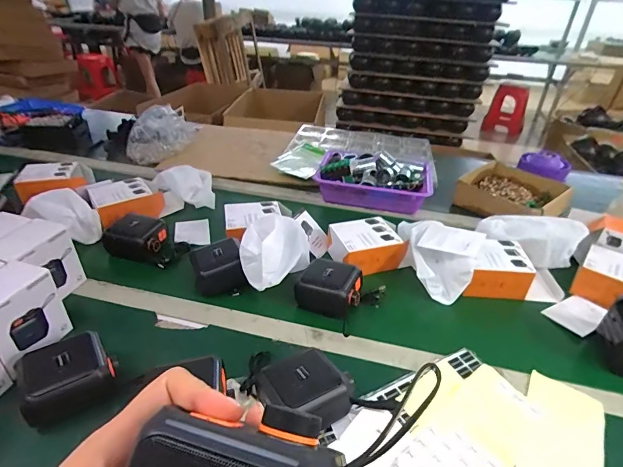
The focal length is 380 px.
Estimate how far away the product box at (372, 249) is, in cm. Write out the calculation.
Opposite edges: (328, 247), (408, 246)
Actual size ~ 15.5 cm
Apparent size = sqrt((408 - 328)**2 + (247 - 246)**2) = 80 px
Distance = focal length * actual size / apparent size = 380 * 15.5 / 80 = 73.6 cm
